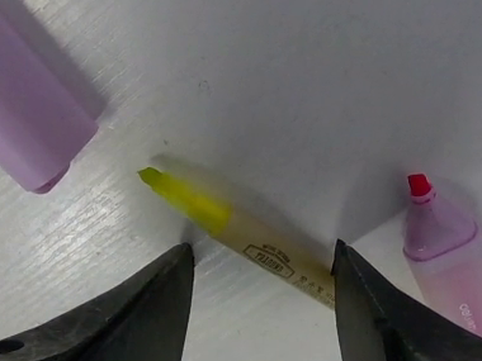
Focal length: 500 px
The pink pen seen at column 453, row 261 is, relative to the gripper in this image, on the right.
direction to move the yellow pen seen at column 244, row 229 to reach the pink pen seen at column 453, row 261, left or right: right
